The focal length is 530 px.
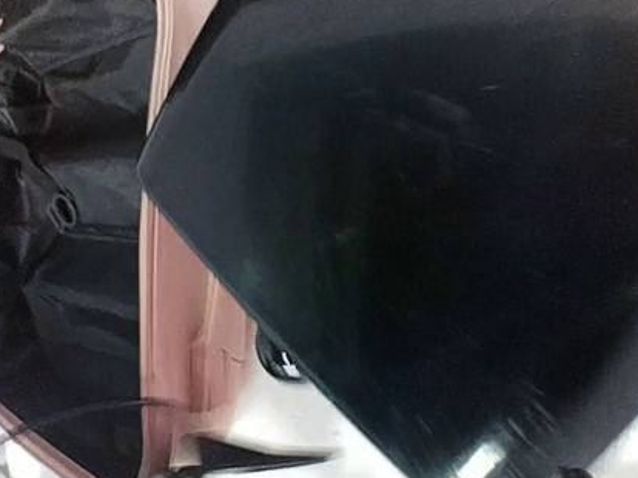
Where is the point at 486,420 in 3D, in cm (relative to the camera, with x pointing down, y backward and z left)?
(4.2, -11.3, -3.8)

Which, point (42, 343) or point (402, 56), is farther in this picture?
point (42, 343)

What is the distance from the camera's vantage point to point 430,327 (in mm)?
121

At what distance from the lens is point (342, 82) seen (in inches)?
5.37

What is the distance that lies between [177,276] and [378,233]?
201 mm

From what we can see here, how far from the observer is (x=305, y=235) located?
0.142 metres

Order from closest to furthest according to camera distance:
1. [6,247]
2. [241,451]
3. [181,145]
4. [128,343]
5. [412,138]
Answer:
[412,138], [181,145], [241,451], [128,343], [6,247]

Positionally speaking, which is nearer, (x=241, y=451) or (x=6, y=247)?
(x=241, y=451)

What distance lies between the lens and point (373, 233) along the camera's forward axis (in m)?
0.130

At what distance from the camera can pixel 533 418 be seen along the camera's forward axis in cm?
10.7

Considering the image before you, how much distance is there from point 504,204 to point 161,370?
241 mm

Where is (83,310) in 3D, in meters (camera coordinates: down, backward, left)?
(0.072, -0.506, 0.241)

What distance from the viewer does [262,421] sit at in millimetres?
401

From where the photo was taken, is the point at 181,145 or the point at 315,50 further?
the point at 181,145

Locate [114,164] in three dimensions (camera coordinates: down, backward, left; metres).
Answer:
(-0.069, -0.473, 0.193)

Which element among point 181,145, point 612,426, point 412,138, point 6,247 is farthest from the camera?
point 6,247

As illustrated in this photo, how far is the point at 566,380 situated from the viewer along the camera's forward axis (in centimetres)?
10.3

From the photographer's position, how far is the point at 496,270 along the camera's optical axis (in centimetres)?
11.2

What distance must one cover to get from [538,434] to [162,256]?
0.238 metres

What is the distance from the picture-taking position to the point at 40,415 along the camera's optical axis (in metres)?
0.447

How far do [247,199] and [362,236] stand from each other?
41 millimetres
